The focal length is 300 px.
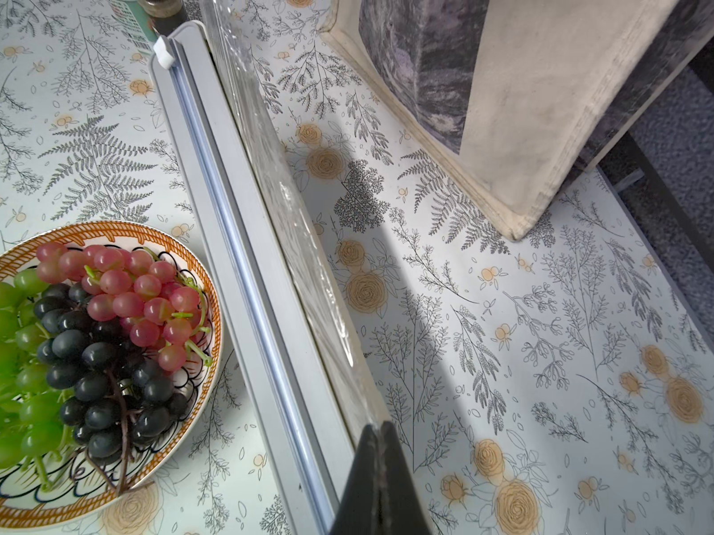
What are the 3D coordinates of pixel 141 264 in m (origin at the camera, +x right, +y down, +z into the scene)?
(-0.178, -0.002, 0.260)

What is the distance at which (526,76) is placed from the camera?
0.202 meters

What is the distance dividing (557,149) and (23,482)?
465 mm

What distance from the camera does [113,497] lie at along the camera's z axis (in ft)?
0.680

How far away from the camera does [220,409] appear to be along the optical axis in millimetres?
263

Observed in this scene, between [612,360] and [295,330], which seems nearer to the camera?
[295,330]

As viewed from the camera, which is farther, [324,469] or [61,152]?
[61,152]

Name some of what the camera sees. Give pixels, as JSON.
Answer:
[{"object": "plastic wrap", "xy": [294, 217]}]

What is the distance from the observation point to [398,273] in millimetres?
312

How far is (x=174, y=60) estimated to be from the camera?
0.676ft

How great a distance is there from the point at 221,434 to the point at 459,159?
1.047 ft

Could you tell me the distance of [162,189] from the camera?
329 mm

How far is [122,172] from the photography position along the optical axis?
13.10 inches

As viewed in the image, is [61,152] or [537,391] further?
[61,152]

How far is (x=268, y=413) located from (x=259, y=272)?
6.6cm

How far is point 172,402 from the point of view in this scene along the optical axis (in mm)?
231

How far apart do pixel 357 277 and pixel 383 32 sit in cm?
20.7

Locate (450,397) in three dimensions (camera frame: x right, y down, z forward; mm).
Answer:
(88, 114, 276)
